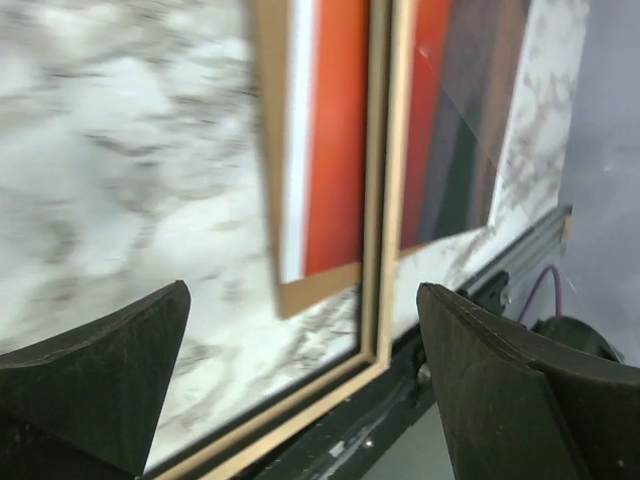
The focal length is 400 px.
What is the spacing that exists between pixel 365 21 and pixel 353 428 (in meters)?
0.35

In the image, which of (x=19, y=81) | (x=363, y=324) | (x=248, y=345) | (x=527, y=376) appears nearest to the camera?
(x=527, y=376)

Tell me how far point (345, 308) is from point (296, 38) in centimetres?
19.7

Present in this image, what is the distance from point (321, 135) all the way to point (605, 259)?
591 millimetres

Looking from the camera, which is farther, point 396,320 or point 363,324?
point 396,320

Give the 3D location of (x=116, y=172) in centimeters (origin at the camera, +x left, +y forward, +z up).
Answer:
(9.3, 18.0, 3.1)

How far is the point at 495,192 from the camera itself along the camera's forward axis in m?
0.44

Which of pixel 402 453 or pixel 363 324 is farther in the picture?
pixel 402 453

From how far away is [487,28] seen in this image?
1.111 feet

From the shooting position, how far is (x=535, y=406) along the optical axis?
71 mm

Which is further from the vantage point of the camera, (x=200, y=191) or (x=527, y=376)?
(x=200, y=191)

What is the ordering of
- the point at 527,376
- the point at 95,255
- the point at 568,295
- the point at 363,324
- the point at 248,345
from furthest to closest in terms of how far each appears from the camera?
the point at 568,295, the point at 363,324, the point at 248,345, the point at 95,255, the point at 527,376

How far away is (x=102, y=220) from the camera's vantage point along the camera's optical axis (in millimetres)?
181

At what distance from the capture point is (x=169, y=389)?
230mm

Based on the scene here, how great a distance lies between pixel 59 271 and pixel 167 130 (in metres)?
0.08

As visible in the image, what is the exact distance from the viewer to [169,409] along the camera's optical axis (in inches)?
9.21

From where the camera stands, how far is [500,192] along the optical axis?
45.2cm

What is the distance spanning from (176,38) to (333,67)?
3.72 inches

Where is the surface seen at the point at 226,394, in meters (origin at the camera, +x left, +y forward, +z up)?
(0.062, 0.260, -0.103)

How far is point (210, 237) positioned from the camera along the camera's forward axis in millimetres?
221

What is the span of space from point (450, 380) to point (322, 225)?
0.549ft

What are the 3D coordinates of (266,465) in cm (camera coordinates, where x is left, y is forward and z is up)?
(4.3, 31.4, -18.2)

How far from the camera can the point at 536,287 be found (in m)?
0.64
